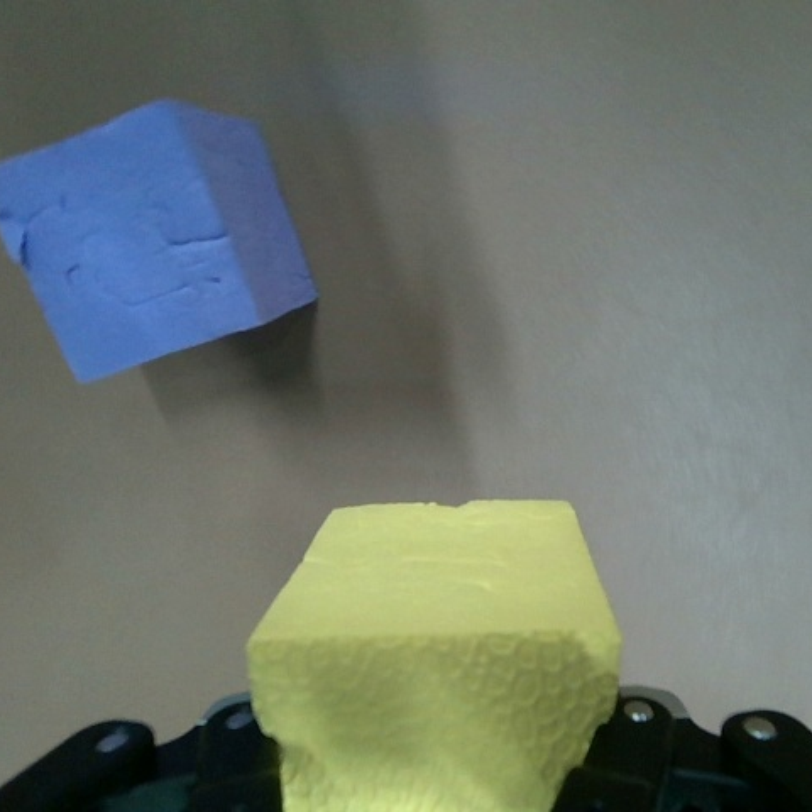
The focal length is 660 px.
In a depth map from this camera where larger values mean farther, would the yellow block @ (x=435, y=652) have a larger value than the purple block @ (x=146, y=227)? No.
Suppose the picture is drawn on a screen starting at its top row. Which shows up first, the purple block @ (x=146, y=227) or the yellow block @ (x=435, y=652)? The purple block.
If this photo were rotated a quarter turn anticlockwise, which part would the purple block @ (x=146, y=227) end up in, bottom or top? Bottom.
In a depth image where larger numbers mean farther from the camera, which would have the larger value, the yellow block @ (x=435, y=652) or the purple block @ (x=146, y=227)? The purple block.
If the purple block @ (x=146, y=227) is towed to the right on screen, is it being pulled toward the yellow block @ (x=435, y=652)? Yes.
